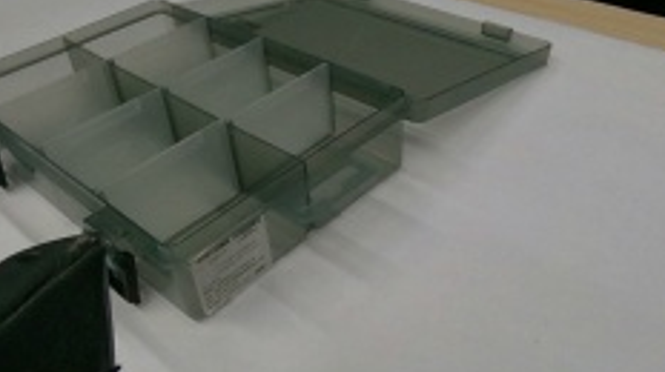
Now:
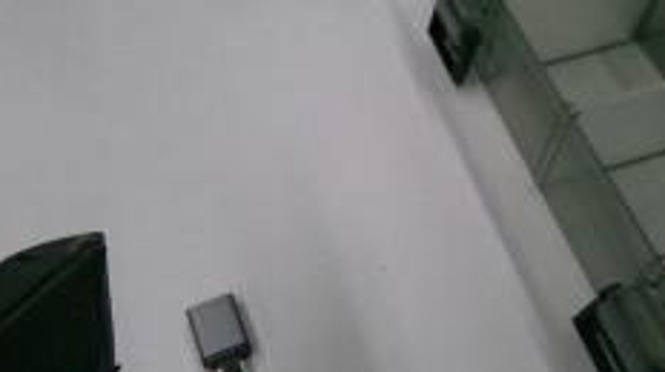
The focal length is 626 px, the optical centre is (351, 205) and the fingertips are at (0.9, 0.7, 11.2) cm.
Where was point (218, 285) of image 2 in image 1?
out of view
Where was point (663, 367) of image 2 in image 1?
[125, 263]
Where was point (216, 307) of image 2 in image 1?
out of view
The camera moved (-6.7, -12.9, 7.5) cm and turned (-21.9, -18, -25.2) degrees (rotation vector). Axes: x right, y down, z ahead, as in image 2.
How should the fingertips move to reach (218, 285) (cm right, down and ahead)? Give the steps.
In image 1: out of view, so can't triangulate
Depth by eye ≈ 19.2 cm
Right of the camera = (x − centre x) × depth ÷ focal length = (218 − 351) × 19.2 ÷ 626 = -4.1 cm
Down from the camera = (y − centre y) × depth ÷ focal length = (285 − 205) × 19.2 ÷ 626 = 2.5 cm
Offset = (right, down, depth) − fingertips = (-4.1, 2.5, 19.2) − (0.9, 0.7, 11.2) = (-5.0, 1.8, 8.0) cm
If I closed now, would that point be between the fingertips? no
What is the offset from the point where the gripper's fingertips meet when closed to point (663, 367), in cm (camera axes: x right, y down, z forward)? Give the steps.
In image 1: (125, 263)
Lens distortion: small
Corrected for the turn = (125, 263) rotated by (21.9, 18, 25.2) degrees = (370, -33)
Shift in y = -33 − 367 = -400 px
Pixels from centre = -33 − 205 = -238 px
Depth = (focal length × move down − pixels from centre × move ahead) ÷ shift = (626 × (-12.9) − (-238) × 7.5) ÷ (-400) = (-8075.4 − (-1785)) ÷ (-400) = -6290.4 ÷ (-400) = 15.7 cm
Right of the camera = (x − centre x) × depth ÷ focal length = (663 − 351) × 15.7 ÷ 626 = 7.8 cm
Down from the camera = (y − centre y) × depth ÷ focal length = (367 − 205) × 15.7 ÷ 626 = 4.1 cm
Offset = (right, down, depth) − fingertips = (7.8, 4.1, 15.7) − (0.9, 0.7, 11.2) = (6.9, 3.4, 4.5) cm
If I closed now, would that point be between the fingertips? no
